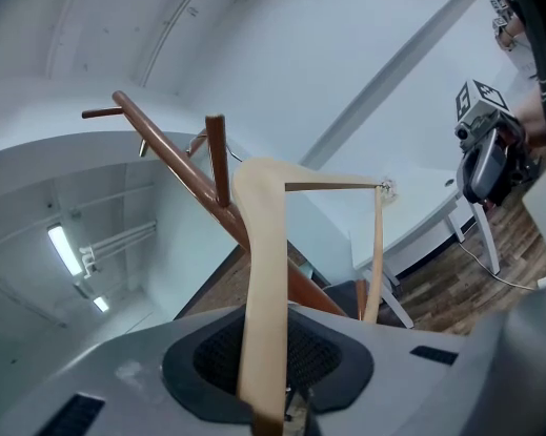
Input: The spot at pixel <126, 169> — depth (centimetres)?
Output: 148.2cm
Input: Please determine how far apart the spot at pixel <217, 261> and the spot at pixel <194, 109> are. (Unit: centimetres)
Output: 183.3cm
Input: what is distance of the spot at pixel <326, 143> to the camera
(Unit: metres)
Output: 1.175m
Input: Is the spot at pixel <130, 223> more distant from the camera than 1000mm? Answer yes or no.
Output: yes
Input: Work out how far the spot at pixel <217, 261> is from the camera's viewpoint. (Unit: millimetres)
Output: 2008mm
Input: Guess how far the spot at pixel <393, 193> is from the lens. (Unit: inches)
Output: 39.7in
